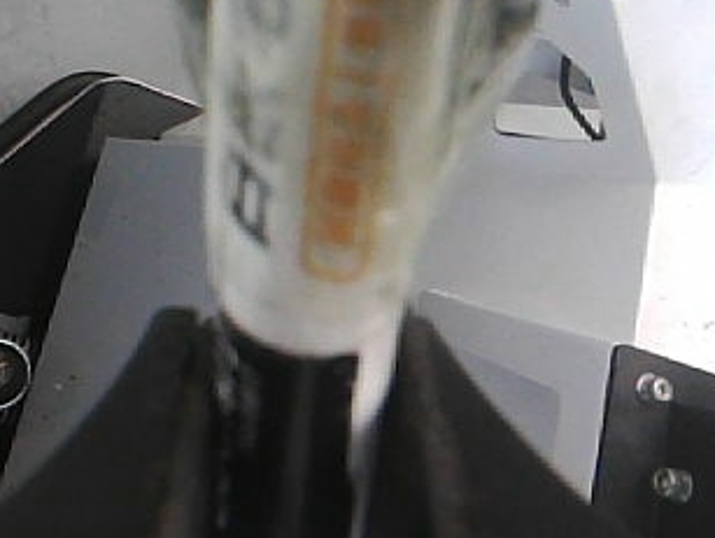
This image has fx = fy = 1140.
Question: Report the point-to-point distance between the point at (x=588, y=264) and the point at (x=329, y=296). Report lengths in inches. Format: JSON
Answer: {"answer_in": 16.9}

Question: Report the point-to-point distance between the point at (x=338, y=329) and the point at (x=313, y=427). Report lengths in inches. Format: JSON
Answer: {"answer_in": 0.5}

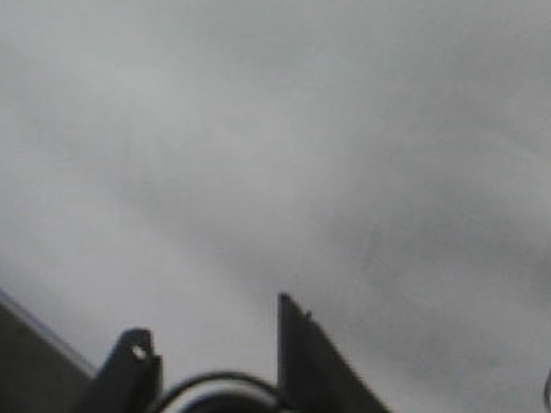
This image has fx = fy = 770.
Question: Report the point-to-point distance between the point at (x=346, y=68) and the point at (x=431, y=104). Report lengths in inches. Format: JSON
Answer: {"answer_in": 1.0}

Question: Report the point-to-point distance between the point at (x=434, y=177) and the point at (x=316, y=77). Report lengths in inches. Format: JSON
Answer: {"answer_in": 1.8}

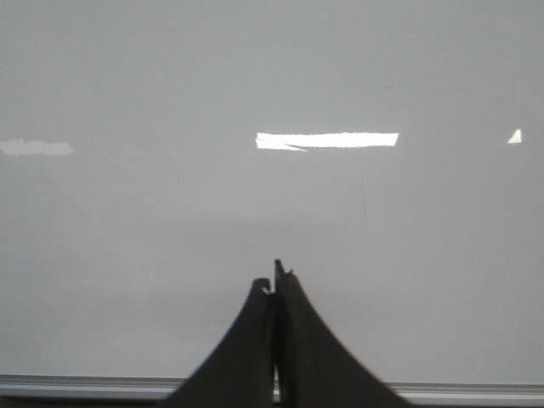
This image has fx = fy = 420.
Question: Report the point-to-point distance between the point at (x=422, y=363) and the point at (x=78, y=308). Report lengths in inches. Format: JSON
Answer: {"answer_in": 11.6}

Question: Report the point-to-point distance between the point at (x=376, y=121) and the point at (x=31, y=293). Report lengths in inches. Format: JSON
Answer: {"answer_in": 12.9}

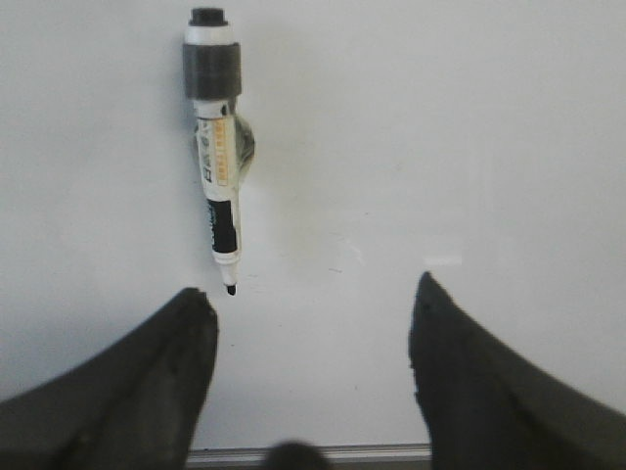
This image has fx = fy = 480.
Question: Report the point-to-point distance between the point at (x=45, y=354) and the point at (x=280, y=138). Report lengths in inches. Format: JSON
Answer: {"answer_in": 8.1}

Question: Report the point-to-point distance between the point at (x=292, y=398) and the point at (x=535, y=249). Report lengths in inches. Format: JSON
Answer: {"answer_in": 7.3}

